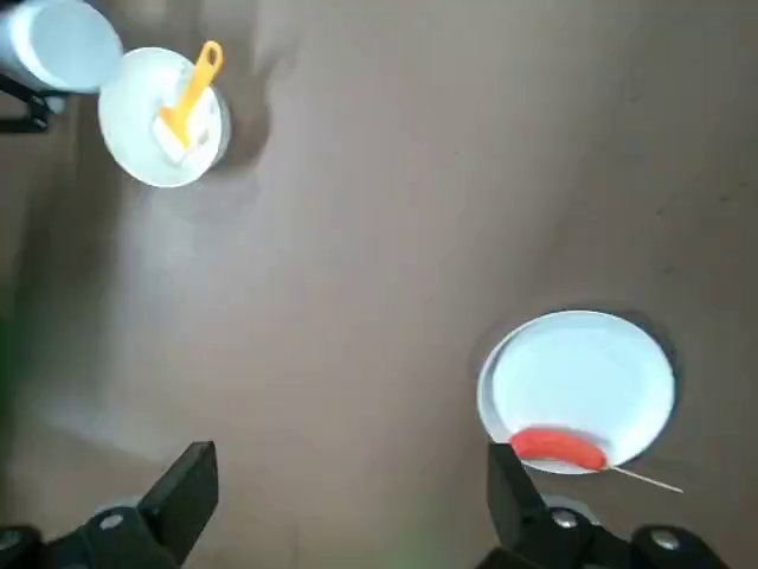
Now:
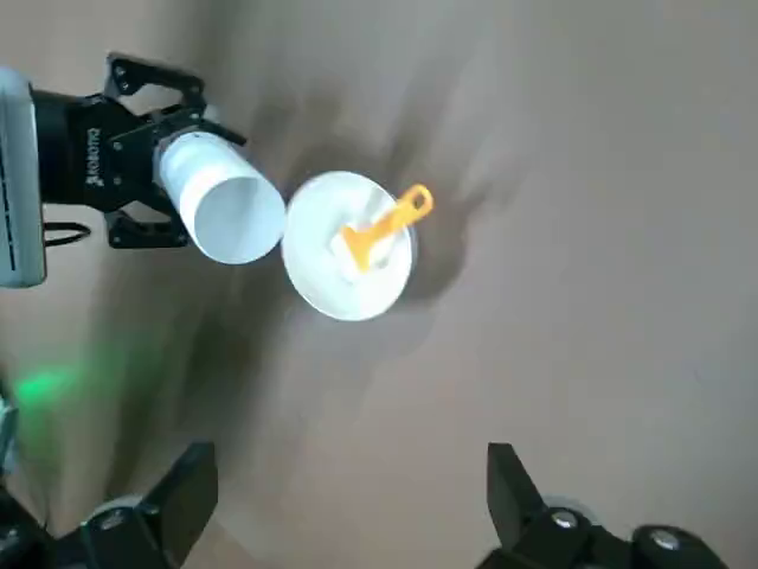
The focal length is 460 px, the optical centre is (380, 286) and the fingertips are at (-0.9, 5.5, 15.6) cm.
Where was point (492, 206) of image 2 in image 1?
[284, 66]
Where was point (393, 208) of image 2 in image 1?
[194, 70]
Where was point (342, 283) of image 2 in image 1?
[171, 166]
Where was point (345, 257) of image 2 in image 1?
[169, 140]
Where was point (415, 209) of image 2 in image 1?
[211, 65]
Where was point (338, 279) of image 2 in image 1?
[166, 163]
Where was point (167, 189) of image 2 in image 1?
out of view
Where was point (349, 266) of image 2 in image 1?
[175, 147]
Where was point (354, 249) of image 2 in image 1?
[174, 126]
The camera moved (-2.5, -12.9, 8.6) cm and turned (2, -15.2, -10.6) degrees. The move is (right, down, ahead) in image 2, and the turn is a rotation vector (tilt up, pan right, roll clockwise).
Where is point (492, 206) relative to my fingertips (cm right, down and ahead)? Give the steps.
Match in image 1: (284, 66)
Lens distortion: small
Without the rotation = (284, 66) rotated by (-2, 15.2, 10.6) degrees = (447, 85)
Disparity in y = 85 - 206 = -121 px
Pixels from centre = 85 - 286 = -201 px
Depth = (focal length · move down - pixels from centre · move ahead) / disparity = (460 · (-12.9) - (-201) · 8.6) / (-121) = (-5934 - (-1728.6)) / (-121) = -4205.4 / (-121) = 34.8 cm
Right of the camera = (x - centre x) · depth / focal length = (492 - 380) · 34.8 / 460 = 8.5 cm
Down from the camera = (y - centre y) · depth / focal length = (206 - 286) · 34.8 / 460 = -6.1 cm
Offset = (right, down, depth) - fingertips = (8.5, -6.1, 34.8) - (-0.9, 5.5, 15.6) = (9.4, -11.6, 19.2) cm
Between the fingers? no
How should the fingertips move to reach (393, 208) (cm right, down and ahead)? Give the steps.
Match in image 1: (194, 70)
Lens distortion: small
Without the rotation = (194, 70) rotated by (-2, 15.2, 10.6) degrees = (364, 83)
Disparity in y = 83 - 208 = -125 px
Pixels from centre = 83 - 286 = -203 px
Depth = (focal length · move down - pixels from centre · move ahead) / disparity = (460 · (-12.9) - (-203) · 8.6) / (-125) = (-5934 - (-1745.8)) / (-125) = -4188.2 / (-125) = 33.5 cm
Right of the camera = (x - centre x) · depth / focal length = (393 - 380) · 33.5 / 460 = 0.9 cm
Down from the camera = (y - centre y) · depth / focal length = (208 - 286) · 33.5 / 460 = -5.7 cm
Offset = (right, down, depth) - fingertips = (0.9, -5.7, 33.5) - (-0.9, 5.5, 15.6) = (1.8, -11.2, 17.9) cm
Between the fingers? no
